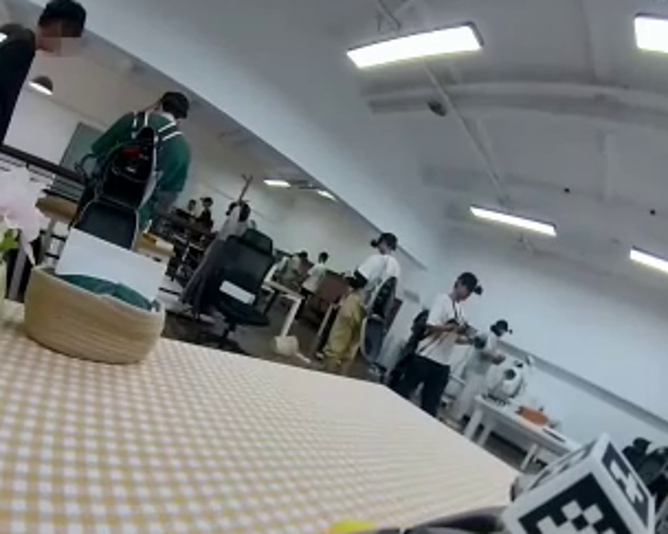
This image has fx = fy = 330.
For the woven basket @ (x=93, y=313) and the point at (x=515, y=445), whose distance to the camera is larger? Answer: point at (x=515, y=445)
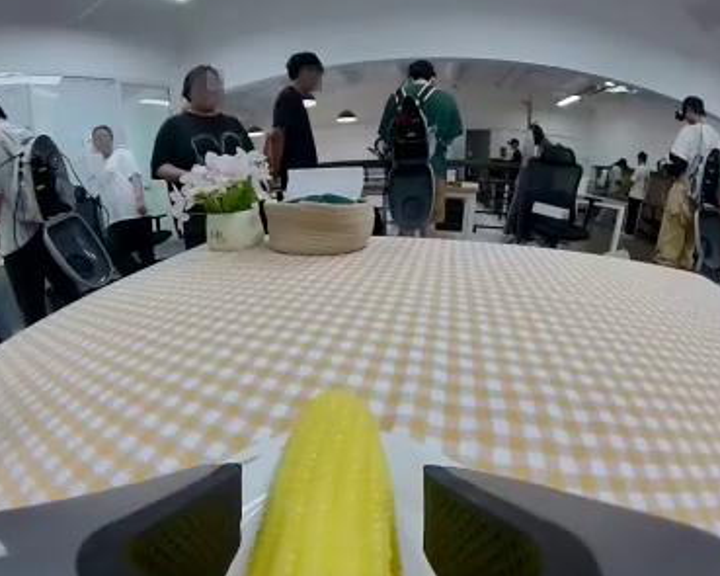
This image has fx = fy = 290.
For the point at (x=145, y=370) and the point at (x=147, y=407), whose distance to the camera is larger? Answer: point at (x=145, y=370)
